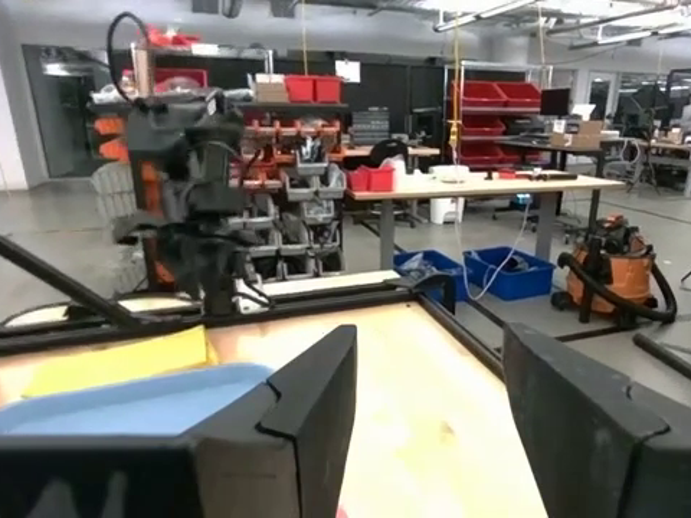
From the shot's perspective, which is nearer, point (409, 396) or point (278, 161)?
point (409, 396)

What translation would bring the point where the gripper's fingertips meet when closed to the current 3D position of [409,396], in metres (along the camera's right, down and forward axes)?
(0.066, 0.162, 0.498)

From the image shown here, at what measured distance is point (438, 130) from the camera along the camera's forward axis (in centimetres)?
461.4

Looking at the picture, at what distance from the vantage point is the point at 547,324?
8.389 feet

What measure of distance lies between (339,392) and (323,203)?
7.696 feet

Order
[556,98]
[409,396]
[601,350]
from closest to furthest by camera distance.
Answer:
1. [409,396]
2. [601,350]
3. [556,98]

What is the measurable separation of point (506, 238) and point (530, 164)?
37.60 inches

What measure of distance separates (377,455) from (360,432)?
0.045m

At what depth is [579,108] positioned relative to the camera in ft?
13.798

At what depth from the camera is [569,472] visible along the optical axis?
72 millimetres

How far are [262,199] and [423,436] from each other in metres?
1.993

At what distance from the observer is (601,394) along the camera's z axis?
6.6 cm

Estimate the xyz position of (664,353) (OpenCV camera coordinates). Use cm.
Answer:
(159.8, 47.3, 218.0)

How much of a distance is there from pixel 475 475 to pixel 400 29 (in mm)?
5592

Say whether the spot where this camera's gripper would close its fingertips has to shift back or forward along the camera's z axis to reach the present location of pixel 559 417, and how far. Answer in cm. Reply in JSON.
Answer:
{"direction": "back", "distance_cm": 3.3}

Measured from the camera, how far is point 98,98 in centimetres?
248.1

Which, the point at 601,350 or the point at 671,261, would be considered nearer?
the point at 601,350

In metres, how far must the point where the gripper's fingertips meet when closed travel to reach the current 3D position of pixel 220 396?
0.564

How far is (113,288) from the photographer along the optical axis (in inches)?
120.07

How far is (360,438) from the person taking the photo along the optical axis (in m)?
0.531

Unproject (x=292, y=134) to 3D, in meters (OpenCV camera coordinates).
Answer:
(-0.254, -0.615, 2.323)

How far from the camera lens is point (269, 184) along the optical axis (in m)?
2.345

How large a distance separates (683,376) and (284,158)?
2.183 meters

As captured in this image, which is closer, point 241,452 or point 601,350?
point 241,452

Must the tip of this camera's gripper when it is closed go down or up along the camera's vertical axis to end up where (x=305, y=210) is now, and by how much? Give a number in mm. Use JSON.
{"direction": "up", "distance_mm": 267}

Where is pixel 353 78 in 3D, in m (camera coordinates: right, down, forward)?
(0.088, -1.806, 4.643)

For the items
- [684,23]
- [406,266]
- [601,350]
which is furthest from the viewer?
[684,23]
